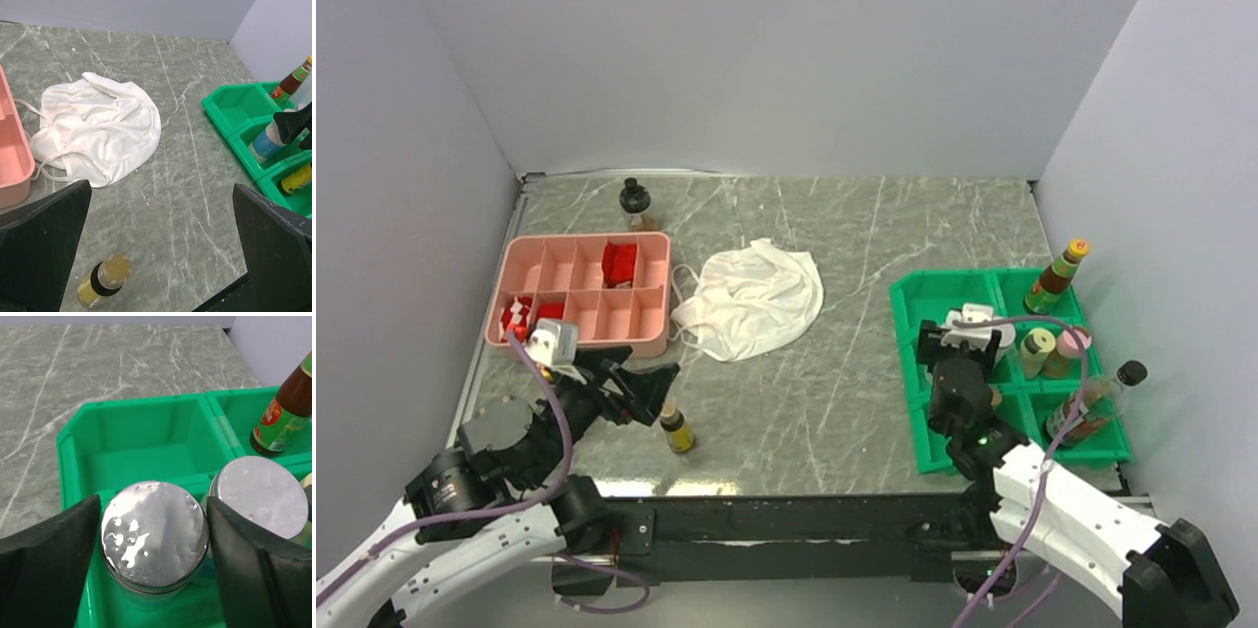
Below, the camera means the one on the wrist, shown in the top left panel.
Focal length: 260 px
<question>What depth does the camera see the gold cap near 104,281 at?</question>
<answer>0.239 metres</answer>
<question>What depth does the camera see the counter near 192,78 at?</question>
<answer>0.741 metres</answer>
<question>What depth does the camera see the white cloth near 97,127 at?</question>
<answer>0.478 metres</answer>
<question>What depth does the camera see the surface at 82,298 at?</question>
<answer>0.321 metres</answer>
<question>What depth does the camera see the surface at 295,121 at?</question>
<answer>0.458 metres</answer>
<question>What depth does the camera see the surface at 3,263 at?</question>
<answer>0.076 metres</answer>
